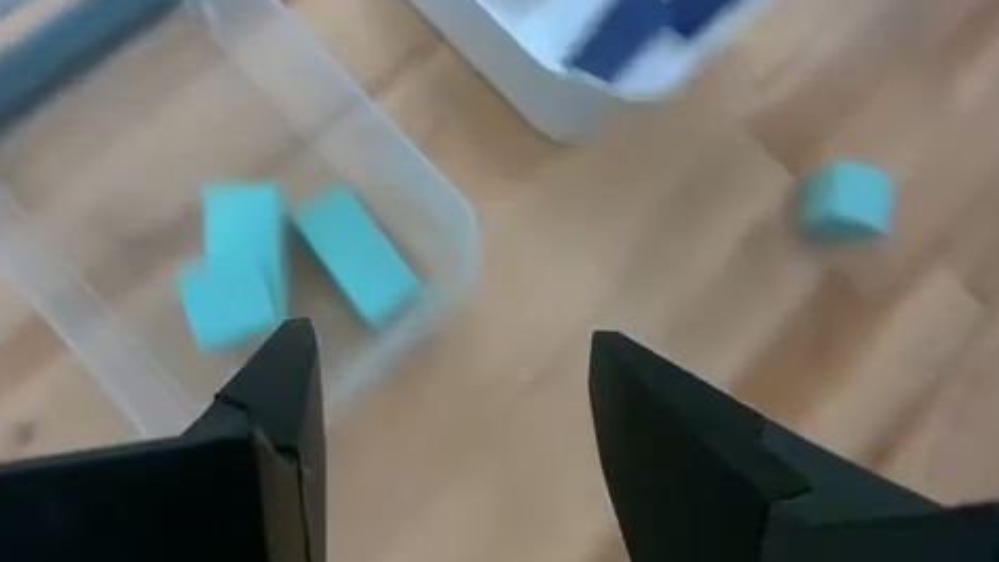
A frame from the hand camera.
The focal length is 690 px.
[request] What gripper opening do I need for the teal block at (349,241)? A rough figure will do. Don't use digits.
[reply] three centimetres
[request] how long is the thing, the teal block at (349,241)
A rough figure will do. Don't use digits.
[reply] six centimetres
